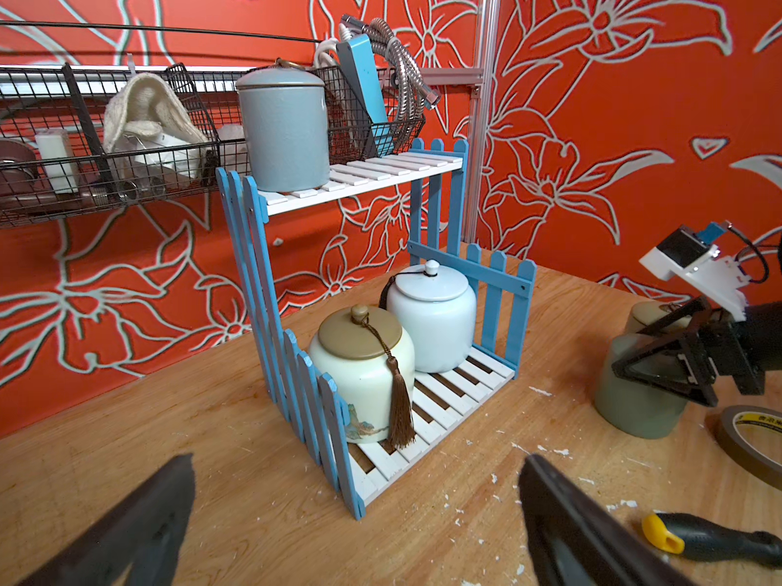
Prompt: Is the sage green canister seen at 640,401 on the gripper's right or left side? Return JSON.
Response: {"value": "right"}

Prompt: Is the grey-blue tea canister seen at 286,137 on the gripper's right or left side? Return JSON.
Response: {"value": "left"}

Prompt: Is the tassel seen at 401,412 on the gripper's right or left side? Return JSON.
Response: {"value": "right"}

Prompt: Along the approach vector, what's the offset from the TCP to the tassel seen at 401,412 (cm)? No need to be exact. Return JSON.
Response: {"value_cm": 19}

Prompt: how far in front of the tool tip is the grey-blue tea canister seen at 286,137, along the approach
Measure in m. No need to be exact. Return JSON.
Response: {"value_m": 0.24}

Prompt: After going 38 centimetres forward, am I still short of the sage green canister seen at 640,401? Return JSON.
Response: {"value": false}

